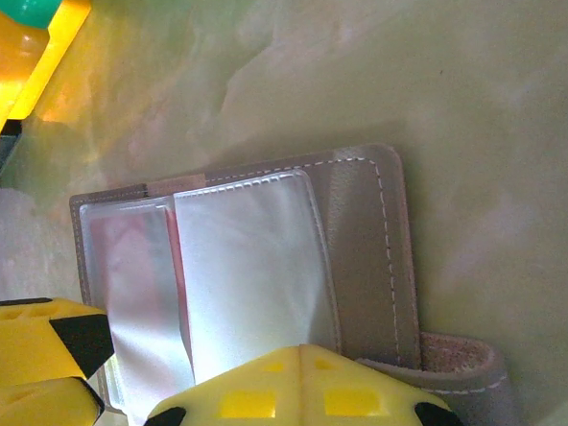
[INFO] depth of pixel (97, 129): 16.7 centimetres
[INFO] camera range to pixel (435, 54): 7.0 centimetres
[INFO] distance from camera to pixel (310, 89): 9.0 centimetres
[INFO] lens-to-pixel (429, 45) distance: 7.1 centimetres
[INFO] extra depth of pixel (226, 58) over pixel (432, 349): 3.2 centimetres
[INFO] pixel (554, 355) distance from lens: 6.3 centimetres
